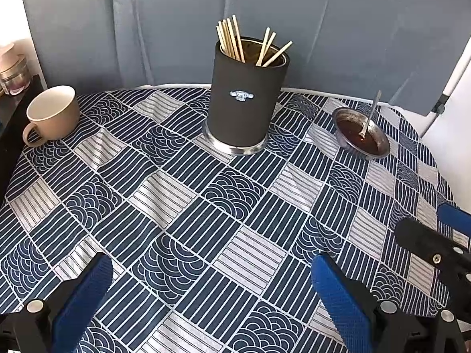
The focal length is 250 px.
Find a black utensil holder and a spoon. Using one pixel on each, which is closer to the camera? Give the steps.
Black utensil holder: pixel (246, 91), depth: about 30.9 cm
Spoon: pixel (364, 131), depth: about 44.9 cm
Comparison: 30.9 < 44.9
Answer: black utensil holder
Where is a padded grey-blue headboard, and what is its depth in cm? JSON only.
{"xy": [377, 6], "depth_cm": 32.5}
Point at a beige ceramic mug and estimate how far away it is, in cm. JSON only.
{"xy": [56, 104], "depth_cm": 37.7}
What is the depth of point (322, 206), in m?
0.361
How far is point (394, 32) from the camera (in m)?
0.369
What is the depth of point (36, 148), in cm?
36.9
